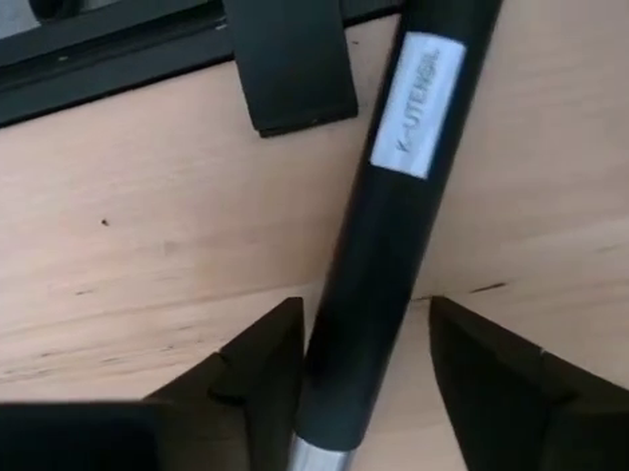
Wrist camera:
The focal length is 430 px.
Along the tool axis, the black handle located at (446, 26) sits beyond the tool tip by 0.6 centimeters.
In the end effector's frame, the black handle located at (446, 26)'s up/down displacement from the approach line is 6.8 centimeters up.
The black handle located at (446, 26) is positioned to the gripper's right.
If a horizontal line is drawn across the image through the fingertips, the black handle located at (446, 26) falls above it.
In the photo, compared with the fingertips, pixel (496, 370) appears lower.
